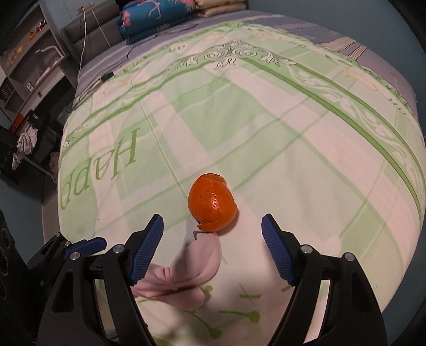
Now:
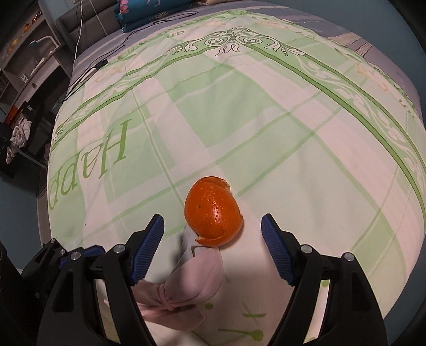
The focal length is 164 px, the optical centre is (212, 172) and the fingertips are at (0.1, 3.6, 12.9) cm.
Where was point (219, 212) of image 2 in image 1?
[216, 200]
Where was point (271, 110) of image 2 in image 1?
[263, 117]
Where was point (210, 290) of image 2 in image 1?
[210, 271]
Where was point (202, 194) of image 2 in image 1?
[202, 187]
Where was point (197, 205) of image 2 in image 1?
[199, 195]
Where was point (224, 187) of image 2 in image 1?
[221, 182]
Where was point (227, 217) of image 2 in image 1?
[223, 204]
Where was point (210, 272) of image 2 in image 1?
[210, 255]
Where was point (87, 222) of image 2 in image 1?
[99, 217]
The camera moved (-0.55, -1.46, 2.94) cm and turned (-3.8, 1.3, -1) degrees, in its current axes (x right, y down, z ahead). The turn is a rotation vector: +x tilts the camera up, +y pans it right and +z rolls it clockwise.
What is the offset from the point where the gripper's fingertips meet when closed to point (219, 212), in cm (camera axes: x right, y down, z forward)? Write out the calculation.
Same point in image 1: (216, 200)
Lens distortion: small
Without the rotation = (216, 200) rotated by (3.8, -1.3, 1) degrees = (212, 189)
Disparity in y = 189 - 212 = -23 px
Pixels from centre = 189 - 172 = 17 px
Depth = (focal length × move down - pixels from centre × move ahead) / disparity = (164 × (-1.46) - 17 × 2.94) / (-23) = (-239.44 - 49.98) / (-23) = -289.42 / (-23) = 12.6 cm
Right of the camera = (x - centre x) × depth / focal length = (219 - 212) × 12.6 / 164 = 0.5 cm
Down from the camera = (y - centre y) × depth / focal length = (212 - 172) × 12.6 / 164 = 3.1 cm
From the fingertips = (right, down, depth) - fingertips = (0.5, 3.1, 12.6) - (0.1, 3.6, 12.9) = (0.4, -0.5, -0.3) cm
If I closed now, would that point be between the fingertips? yes
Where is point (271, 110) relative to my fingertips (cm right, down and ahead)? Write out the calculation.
Same point in image 1: (263, 117)
Lens distortion: too large to triangulate
Estimated depth ≈ 19.3 cm
Right of the camera ≈ 7.6 cm
Down from the camera ≈ -8.2 cm
From the fingertips = (right, down, depth) - fingertips = (7.6, -8.2, 19.3) - (0.1, 3.6, 12.9) = (7.5, -11.8, 6.4) cm
If I closed now, would that point be between the fingertips? no
